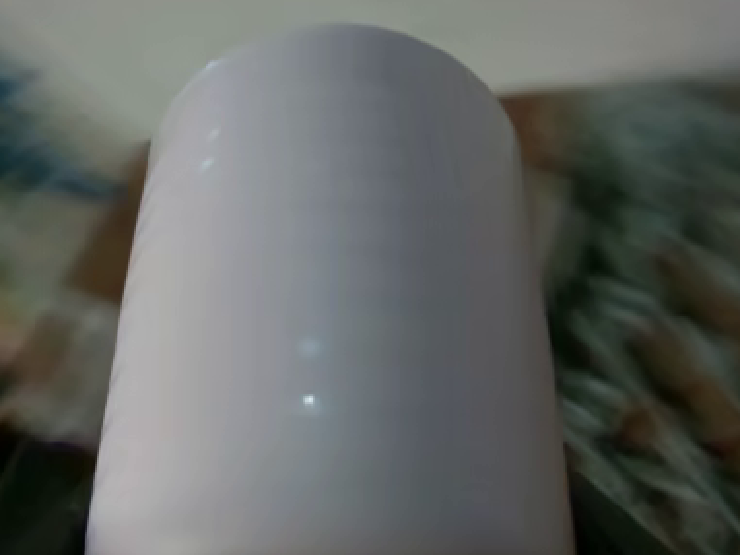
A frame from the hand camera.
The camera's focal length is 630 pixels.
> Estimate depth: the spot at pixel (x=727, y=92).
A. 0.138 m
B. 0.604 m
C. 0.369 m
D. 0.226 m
C
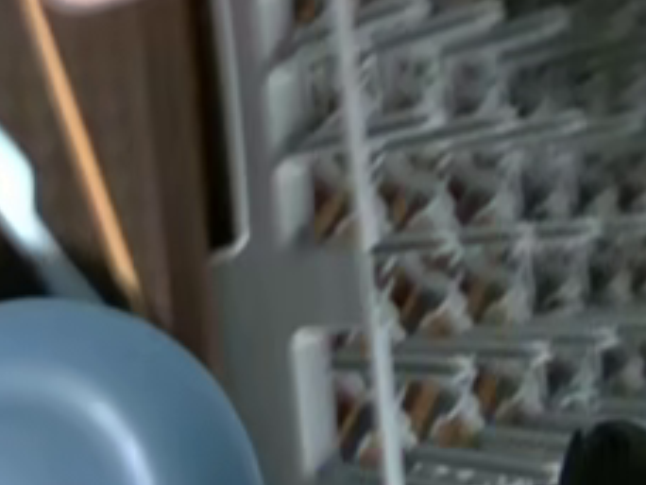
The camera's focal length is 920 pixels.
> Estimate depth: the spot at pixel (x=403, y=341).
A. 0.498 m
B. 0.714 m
A
